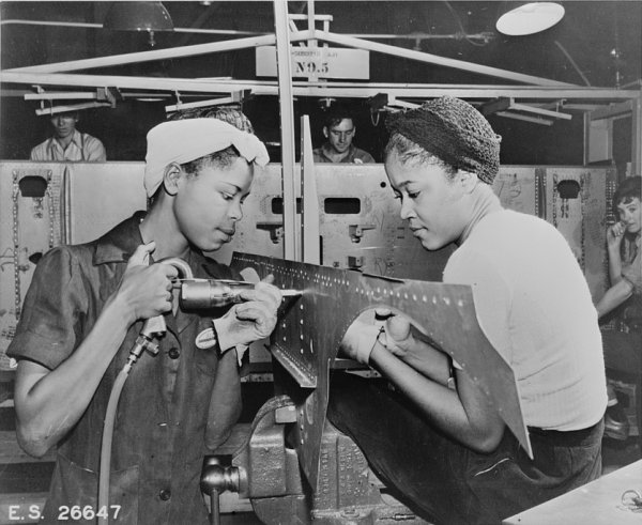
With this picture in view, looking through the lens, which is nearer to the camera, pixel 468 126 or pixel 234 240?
pixel 468 126

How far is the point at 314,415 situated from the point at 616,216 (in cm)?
78

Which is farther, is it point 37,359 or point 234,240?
point 234,240

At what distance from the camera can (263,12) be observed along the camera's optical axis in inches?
60.2

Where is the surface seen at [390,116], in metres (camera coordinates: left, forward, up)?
(-0.13, 1.11, 0.28)

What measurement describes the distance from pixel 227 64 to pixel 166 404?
1.29 m

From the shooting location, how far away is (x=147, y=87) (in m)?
1.44

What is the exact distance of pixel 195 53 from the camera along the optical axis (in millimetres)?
1546

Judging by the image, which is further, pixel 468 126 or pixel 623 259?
pixel 623 259

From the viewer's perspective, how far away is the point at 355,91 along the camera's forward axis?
1.51m

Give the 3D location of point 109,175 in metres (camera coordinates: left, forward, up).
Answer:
(0.51, 1.38, 0.21)

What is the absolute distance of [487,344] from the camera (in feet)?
2.45

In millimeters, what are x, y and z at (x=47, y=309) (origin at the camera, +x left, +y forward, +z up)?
(525, 1100, -90)

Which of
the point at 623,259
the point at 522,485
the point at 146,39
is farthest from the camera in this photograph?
the point at 146,39

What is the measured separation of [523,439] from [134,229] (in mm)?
825

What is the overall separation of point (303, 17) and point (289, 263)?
29.2 inches

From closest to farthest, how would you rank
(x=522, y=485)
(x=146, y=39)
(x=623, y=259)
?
1. (x=522, y=485)
2. (x=623, y=259)
3. (x=146, y=39)

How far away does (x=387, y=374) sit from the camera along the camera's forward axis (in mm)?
943

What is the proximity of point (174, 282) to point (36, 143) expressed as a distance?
2.17 ft

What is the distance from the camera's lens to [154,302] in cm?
112

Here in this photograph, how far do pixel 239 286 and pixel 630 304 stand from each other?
0.83m

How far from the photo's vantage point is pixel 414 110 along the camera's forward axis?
1.03m

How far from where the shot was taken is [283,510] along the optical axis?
1.11 metres
